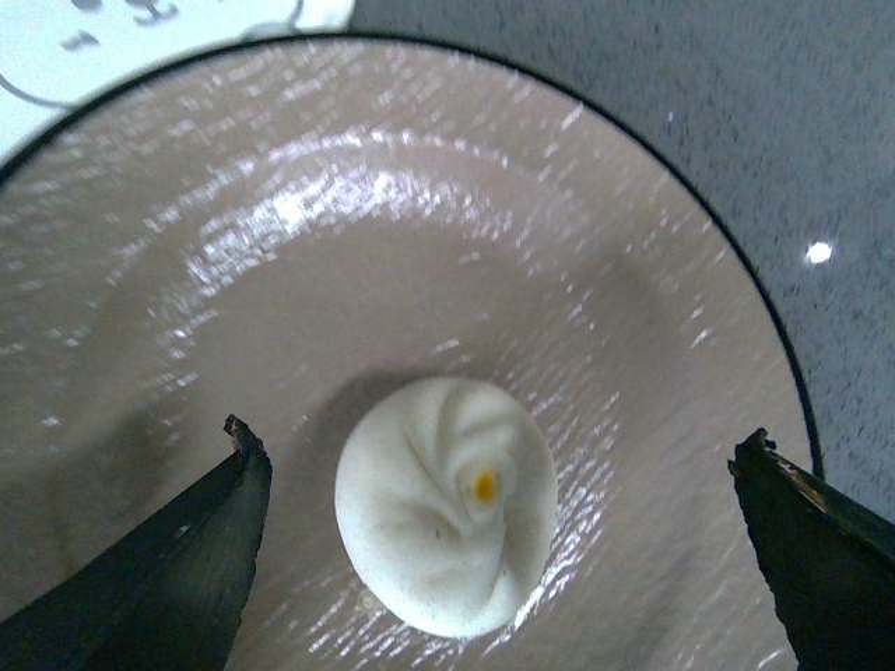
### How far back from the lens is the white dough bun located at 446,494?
Approx. 11.9 centimetres

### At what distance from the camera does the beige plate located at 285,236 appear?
Approx. 15.1 centimetres

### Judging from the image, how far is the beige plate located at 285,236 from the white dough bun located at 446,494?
Approx. 8.1 centimetres

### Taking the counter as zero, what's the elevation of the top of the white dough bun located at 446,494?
Approx. 5.0 centimetres

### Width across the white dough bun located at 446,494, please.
Approx. 5.0 centimetres

